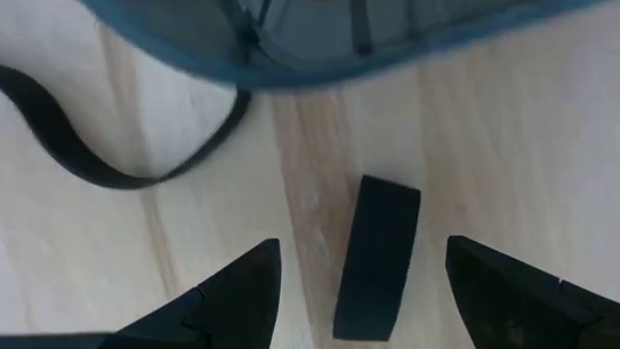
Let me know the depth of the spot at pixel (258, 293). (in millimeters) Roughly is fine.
82mm

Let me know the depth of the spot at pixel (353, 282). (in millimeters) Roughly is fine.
116mm

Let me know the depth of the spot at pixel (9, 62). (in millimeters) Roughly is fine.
115mm

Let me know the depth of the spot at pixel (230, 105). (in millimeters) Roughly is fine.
116mm

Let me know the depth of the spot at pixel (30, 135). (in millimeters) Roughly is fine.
119mm

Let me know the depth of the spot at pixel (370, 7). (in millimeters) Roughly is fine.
109mm

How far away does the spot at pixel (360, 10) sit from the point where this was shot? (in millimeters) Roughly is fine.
109mm

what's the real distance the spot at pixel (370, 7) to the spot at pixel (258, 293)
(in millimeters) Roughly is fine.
85mm

